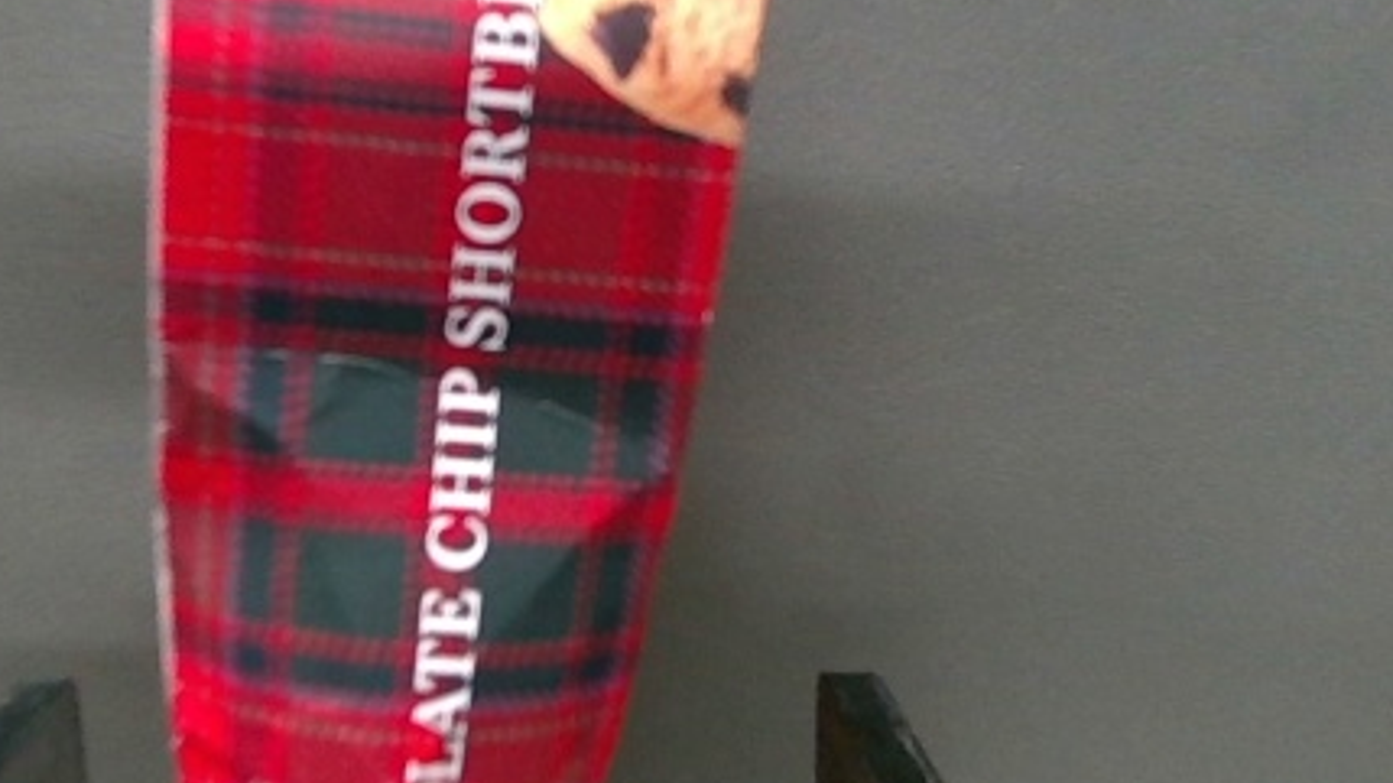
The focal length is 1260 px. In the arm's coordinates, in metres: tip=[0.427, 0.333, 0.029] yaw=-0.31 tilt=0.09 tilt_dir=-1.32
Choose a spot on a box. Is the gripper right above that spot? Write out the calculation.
Box: at (446, 229)
Spot straight below the gripper: (438, 680)
Gap right in the picture ~ 0.004 m
Gap up in the picture ~ 0.072 m
Picture right, in the arm's axes = (cos(yaw), sin(yaw)) = (cos(-0.31), sin(-0.31)) = (0.952, -0.305)
Picture up, in the arm's axes = (-sin(yaw), cos(yaw)) = (0.305, 0.952)
Move = gap right * picture right + gap up * picture up = 0.004 * (0.952, -0.305) + 0.072 * (0.305, 0.952) = (0.026, 0.067) m
Target = tip + move = (0.427, 0.333) + (0.026, 0.067) = (0.453, 0.400) m
Length of the move = sqrt(0.026**2 + 0.067**2) = 0.072 m
Lined up (within 0.02 m)? 0.072 >= 0.02, so no
